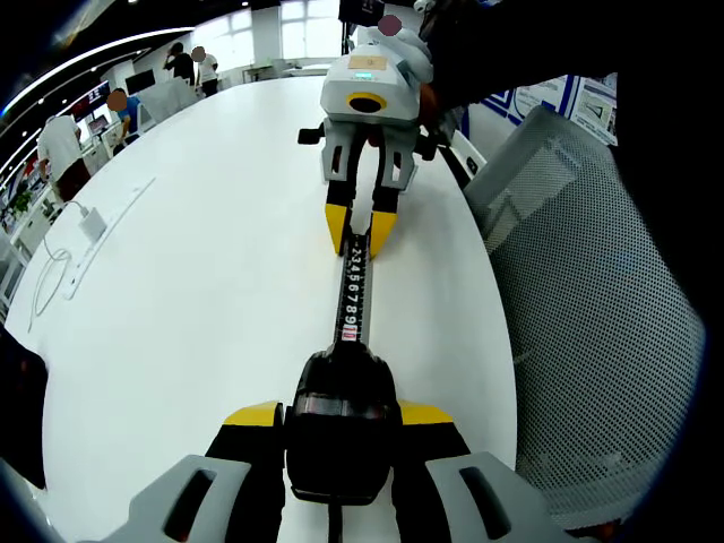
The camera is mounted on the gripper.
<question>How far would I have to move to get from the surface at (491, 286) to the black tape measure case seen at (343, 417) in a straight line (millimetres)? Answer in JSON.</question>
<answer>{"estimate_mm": 213}</answer>
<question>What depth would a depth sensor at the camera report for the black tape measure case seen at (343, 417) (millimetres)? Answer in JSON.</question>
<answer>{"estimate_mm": 76}</answer>
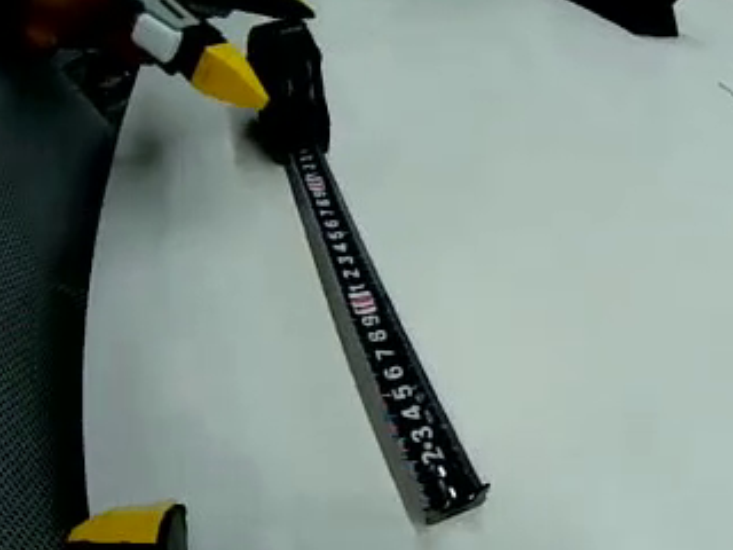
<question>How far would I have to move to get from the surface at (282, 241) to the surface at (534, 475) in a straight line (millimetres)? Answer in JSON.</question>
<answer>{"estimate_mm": 180}</answer>
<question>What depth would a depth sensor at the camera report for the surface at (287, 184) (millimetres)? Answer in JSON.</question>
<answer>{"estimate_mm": 307}</answer>
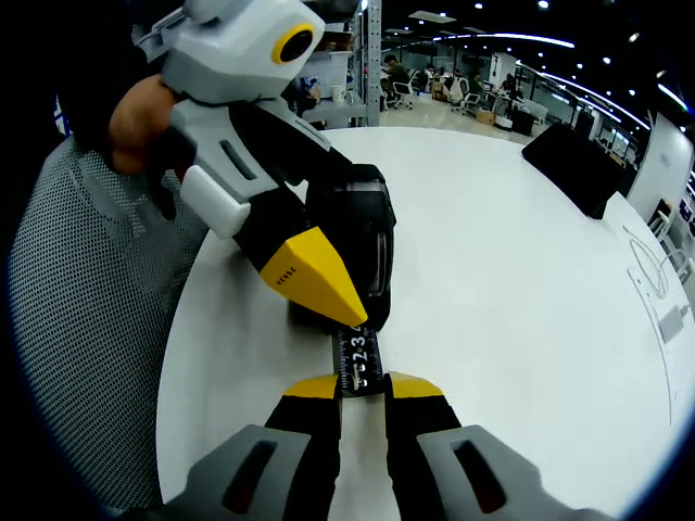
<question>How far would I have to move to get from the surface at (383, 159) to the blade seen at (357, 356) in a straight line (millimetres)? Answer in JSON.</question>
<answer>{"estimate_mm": 281}</answer>
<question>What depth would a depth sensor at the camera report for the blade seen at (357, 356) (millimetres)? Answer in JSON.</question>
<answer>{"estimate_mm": 119}</answer>
